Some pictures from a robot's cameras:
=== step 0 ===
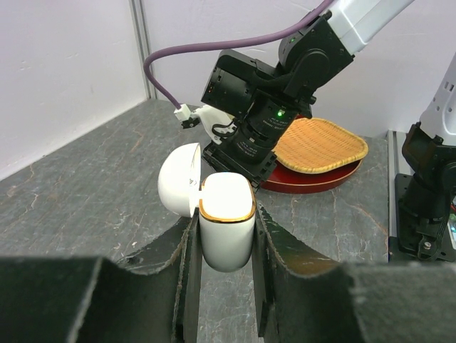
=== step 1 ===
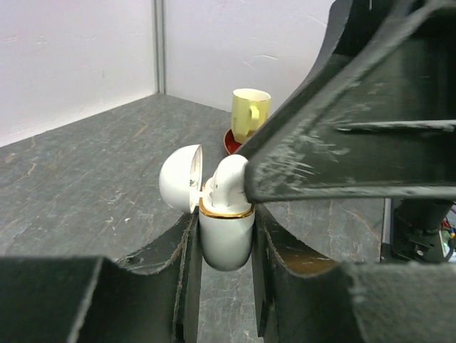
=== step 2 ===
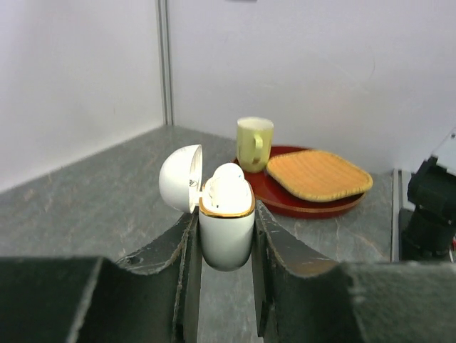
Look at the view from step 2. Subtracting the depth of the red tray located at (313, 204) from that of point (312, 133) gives 24 centimetres.
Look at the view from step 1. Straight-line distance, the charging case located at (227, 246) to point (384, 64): 9 centimetres.
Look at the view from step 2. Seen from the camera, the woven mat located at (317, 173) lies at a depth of 65 centimetres.
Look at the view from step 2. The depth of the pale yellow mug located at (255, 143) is 61 centimetres.
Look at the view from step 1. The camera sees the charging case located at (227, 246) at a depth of 11 centimetres.
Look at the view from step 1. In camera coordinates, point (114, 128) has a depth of 67 centimetres.
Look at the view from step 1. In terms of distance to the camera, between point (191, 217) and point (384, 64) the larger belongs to point (191, 217).
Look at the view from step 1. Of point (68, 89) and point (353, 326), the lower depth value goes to point (353, 326).
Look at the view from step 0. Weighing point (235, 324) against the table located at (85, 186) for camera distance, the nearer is point (235, 324).
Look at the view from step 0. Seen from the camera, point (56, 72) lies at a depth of 64 centimetres.
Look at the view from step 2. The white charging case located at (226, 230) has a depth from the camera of 10 centimetres.
